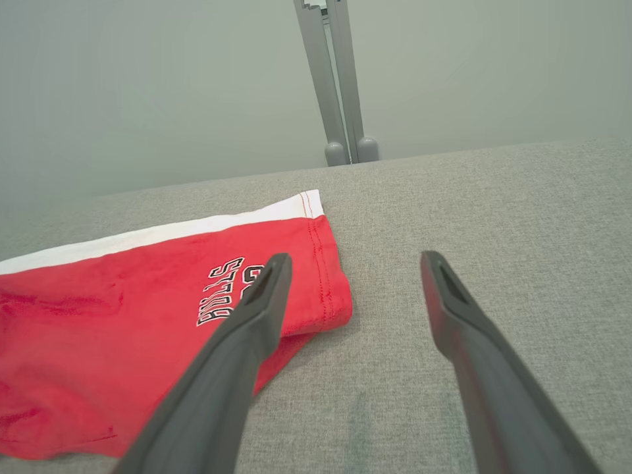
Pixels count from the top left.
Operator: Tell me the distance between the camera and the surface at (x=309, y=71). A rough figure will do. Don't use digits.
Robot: twenty-two inches
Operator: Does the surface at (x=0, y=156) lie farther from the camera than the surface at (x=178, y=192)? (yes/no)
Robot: yes
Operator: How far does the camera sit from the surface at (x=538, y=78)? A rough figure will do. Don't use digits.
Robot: twenty-one inches
